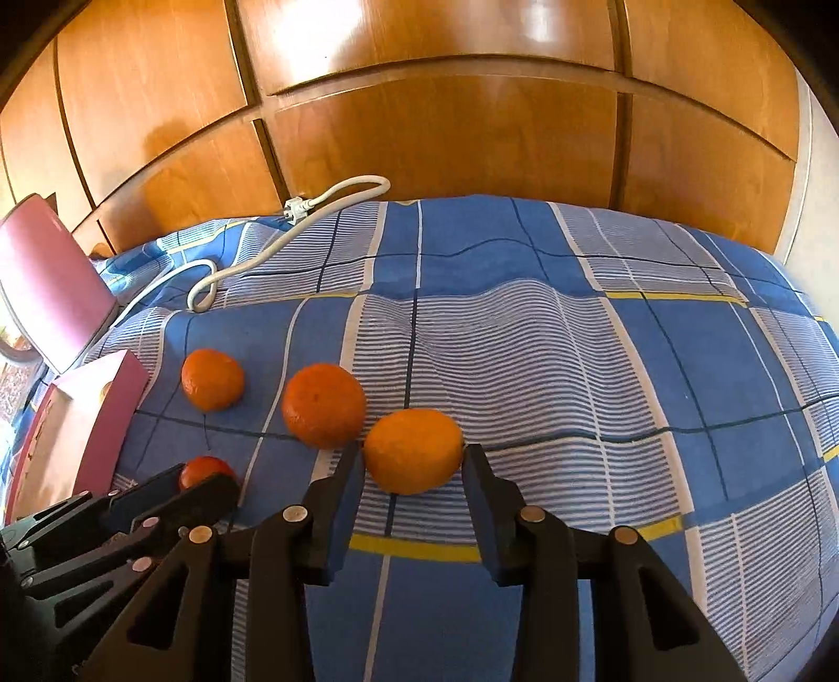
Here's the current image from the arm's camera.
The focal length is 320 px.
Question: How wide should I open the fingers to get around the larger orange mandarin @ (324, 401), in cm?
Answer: I'd put it at 3.8 centimetres.

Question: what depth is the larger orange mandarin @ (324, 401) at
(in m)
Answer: It's 0.132 metres away.

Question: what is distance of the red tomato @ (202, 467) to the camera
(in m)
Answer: I'd estimate 0.121 metres.

